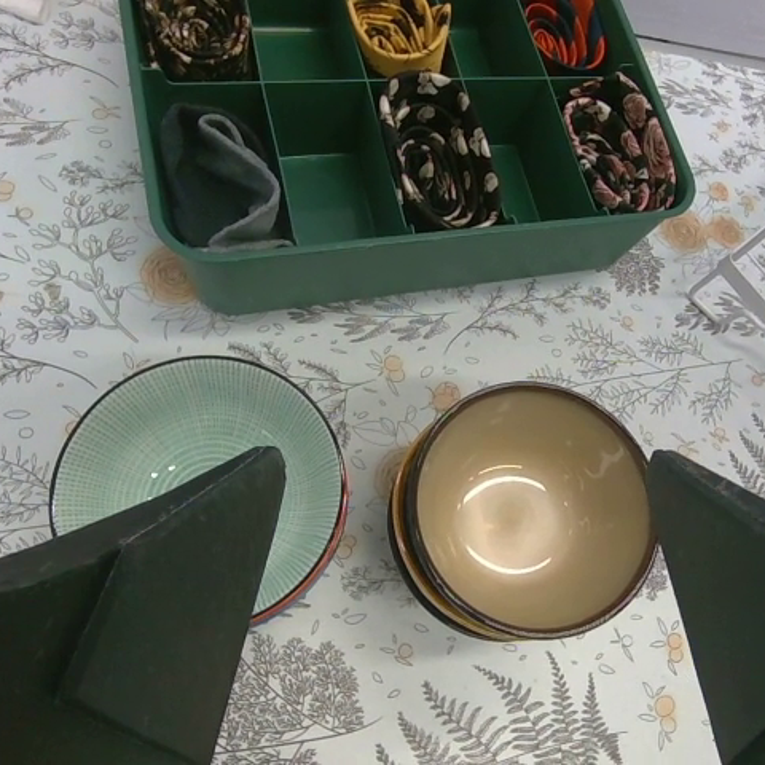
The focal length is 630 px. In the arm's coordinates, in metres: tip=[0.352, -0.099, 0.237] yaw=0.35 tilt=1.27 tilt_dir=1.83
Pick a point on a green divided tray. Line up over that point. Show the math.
Green divided tray: pixel (311, 96)
Where the gripper would land: (357, 561)
Error right in the picture ≈ -0.053 m
Error up in the picture ≈ 0.252 m
Picture right, in the arm's axes = (cos(yaw), sin(yaw)) = (cos(0.35), sin(0.35)) = (0.939, 0.343)
Picture up, in the arm's axes = (-sin(yaw), cos(yaw)) = (-0.343, 0.939)
Move = error right × picture right + error up × picture up = -0.053 × (0.939, 0.343) + 0.252 × (-0.343, 0.939) = (-0.136, 0.218) m
Goal = tip + move = (0.352, -0.099) + (-0.136, 0.218) = (0.216, 0.119) m
Distance to move = √((-0.136)² + 0.218²) = 0.257 m
Already lined up (within 0.02 m)? 0.257 ≥ 0.02, so no
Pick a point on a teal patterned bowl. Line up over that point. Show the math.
Teal patterned bowl: pixel (184, 415)
Where the gripper would land: (357, 561)
Error right in the picture ≈ -0.089 m
Error up in the picture ≈ 0.054 m
Picture right, in the arm's axes = (cos(yaw), sin(yaw)) = (cos(0.35), sin(0.35)) = (0.939, 0.343)
Picture up, in the arm's axes = (-sin(yaw), cos(yaw)) = (-0.343, 0.939)
Move = error right × picture right + error up × picture up = -0.089 × (0.939, 0.343) + 0.054 × (-0.343, 0.939) = (-0.102, 0.020) m
Goal = tip + move = (0.352, -0.099) + (-0.102, 0.020) = (0.250, -0.079) m
Distance to move = √((-0.102)² + 0.020²) = 0.104 m
Already lined up (within 0.02 m)? 0.104 ≥ 0.02, so no
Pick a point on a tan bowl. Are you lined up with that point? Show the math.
Tan bowl: pixel (531, 533)
Where the gripper would land: (357, 561)
Error right in the picture ≈ 0.079 m
Error up in the picture ≈ 0.010 m
Picture right, in the arm's axes = (cos(yaw), sin(yaw)) = (cos(0.35), sin(0.35)) = (0.939, 0.343)
Picture up, in the arm's axes = (-sin(yaw), cos(yaw)) = (-0.343, 0.939)
Move = error right × picture right + error up × picture up = 0.079 × (0.939, 0.343) + 0.010 × (-0.343, 0.939) = (0.071, 0.036) m
Goal = tip + move = (0.352, -0.099) + (0.071, 0.036) = (0.423, -0.063) m
Distance to move = √(0.071² + 0.036²) = 0.080 m
Lined up (within 0.02 m)? 0.080 ≥ 0.02, so no
